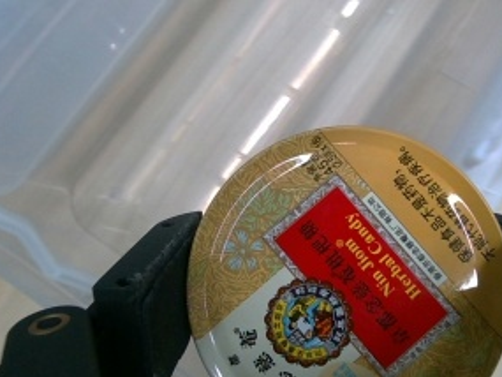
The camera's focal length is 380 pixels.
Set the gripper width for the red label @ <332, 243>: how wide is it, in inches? approx. 0.5 in
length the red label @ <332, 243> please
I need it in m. approx. 0.034 m
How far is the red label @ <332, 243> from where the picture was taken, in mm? approx. 78 mm
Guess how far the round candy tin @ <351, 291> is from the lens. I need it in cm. approx. 7.7 cm
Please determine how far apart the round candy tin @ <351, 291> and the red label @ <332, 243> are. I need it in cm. approx. 1.0 cm
